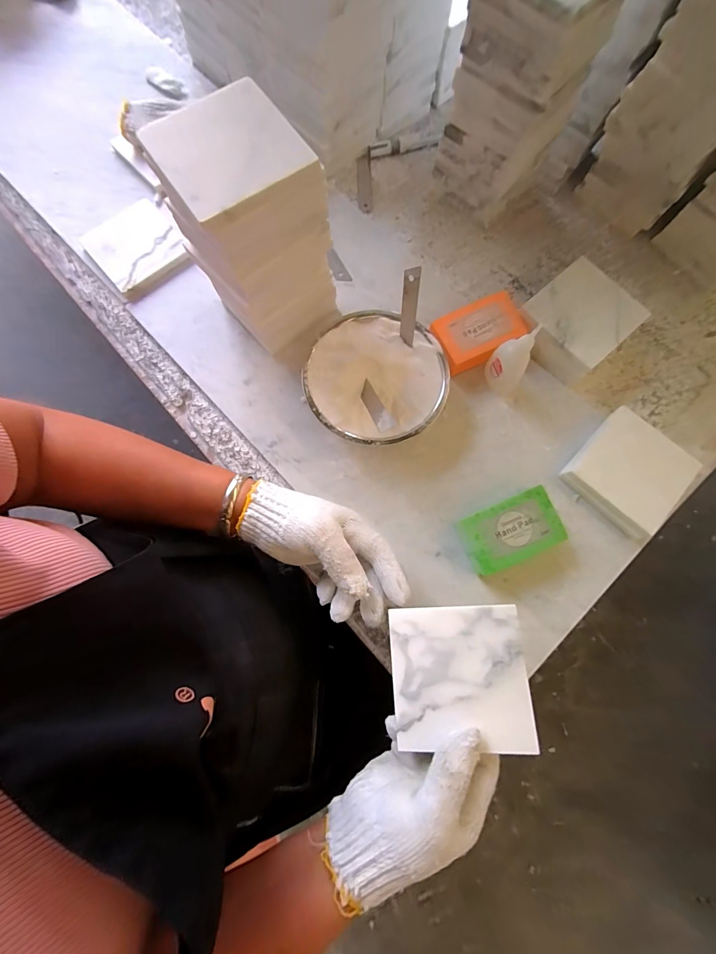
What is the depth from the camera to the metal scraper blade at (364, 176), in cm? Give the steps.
Edge pixels: (363, 152), (366, 214)
True size across the view ≈ 8.4 cm
Size in pixels = √((366 - 363)² + (214 - 152)²) = 62 px
Focal length ≈ 370 px
Depth = focal length · true size / size in pixels = 370 · 8.4 / 62 = 50.1 cm
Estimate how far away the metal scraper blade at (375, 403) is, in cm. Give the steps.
Edge pixels: (363, 385), (391, 429)
True size across the view ≈ 5.5 cm
Size in pixels = √((391 - 363)² + (429 - 385)²) = 52 px
Depth = focal length · true size / size in pixels = 370 · 5.5 / 52 = 39.1 cm
